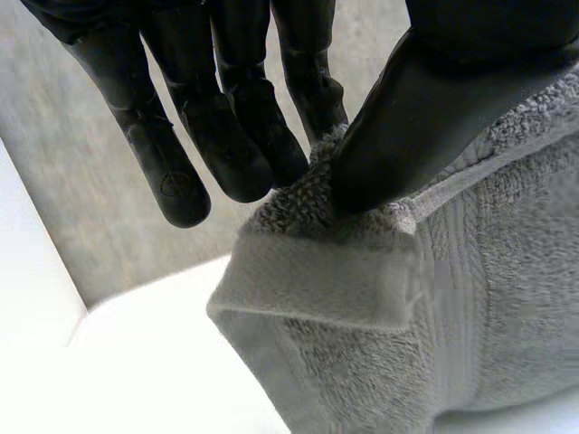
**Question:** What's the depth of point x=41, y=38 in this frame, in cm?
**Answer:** About 57.4 cm from the camera.

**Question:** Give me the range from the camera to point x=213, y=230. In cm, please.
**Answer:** 72.5 cm from the camera.

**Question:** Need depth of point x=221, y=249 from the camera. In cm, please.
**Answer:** About 73.8 cm from the camera.

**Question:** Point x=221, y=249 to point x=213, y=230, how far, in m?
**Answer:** Around 0.044 m, point to point.

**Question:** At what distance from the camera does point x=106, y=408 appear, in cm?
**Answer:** The depth is 40.4 cm.

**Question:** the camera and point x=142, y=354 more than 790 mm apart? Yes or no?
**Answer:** No.

